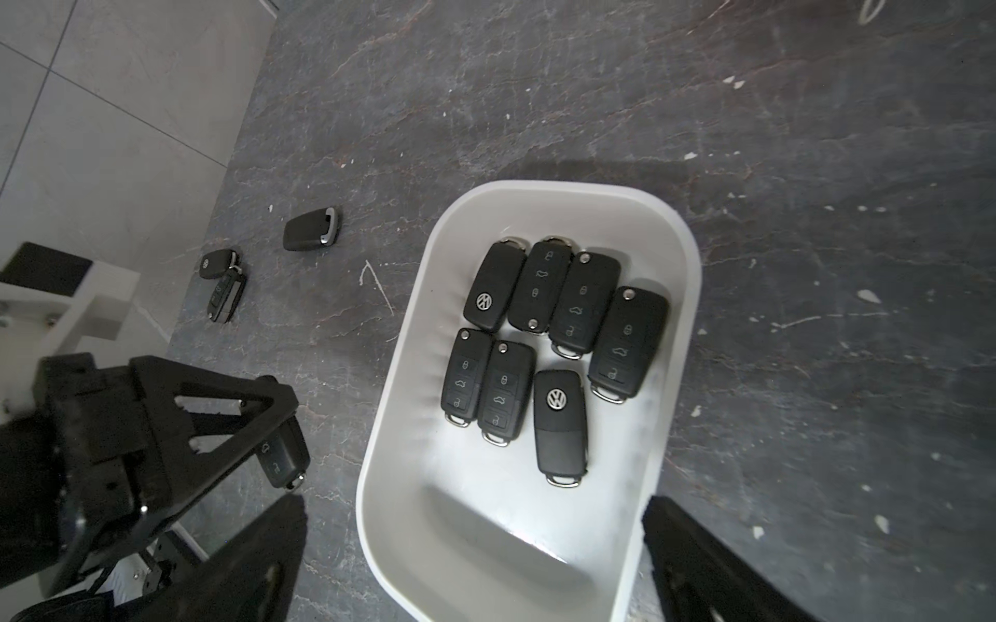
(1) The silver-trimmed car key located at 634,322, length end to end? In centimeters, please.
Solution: Somewhere around 7.0 centimeters.
